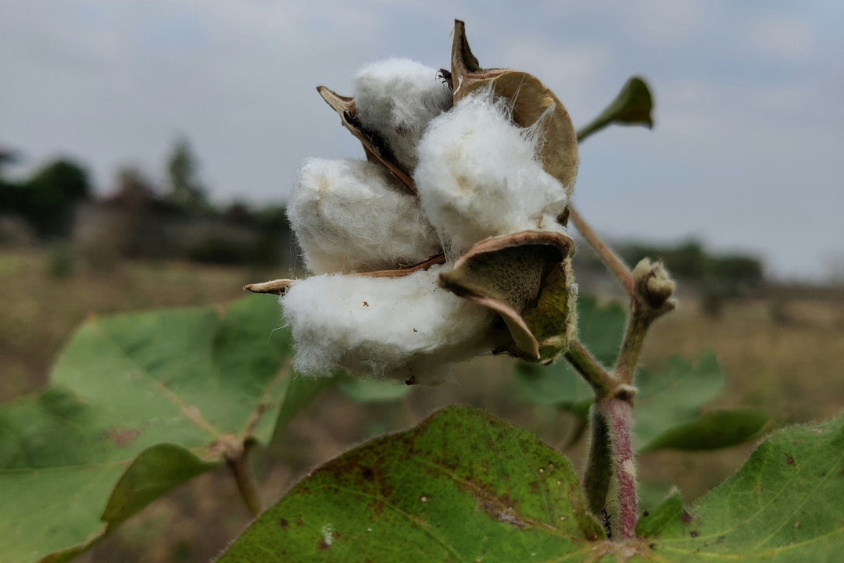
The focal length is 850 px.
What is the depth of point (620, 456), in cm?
16.0
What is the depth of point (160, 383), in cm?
26.8
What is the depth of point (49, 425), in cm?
23.9
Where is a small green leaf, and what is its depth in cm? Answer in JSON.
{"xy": [709, 432], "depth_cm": 24.8}
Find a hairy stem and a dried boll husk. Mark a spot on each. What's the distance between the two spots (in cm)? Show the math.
Hairy stem: pixel (622, 463), depth ~ 15.8 cm
Dried boll husk: pixel (523, 105), depth ~ 14.9 cm
Difference in the image plane ~ 6.7 cm
Depth difference = 15.8 - 14.9 = 0.9 cm
Distance = sqrt(difference in the image plane**2 + depth difference**2) = sqrt(6.7**2 + 0.9**2) = 6.8 cm
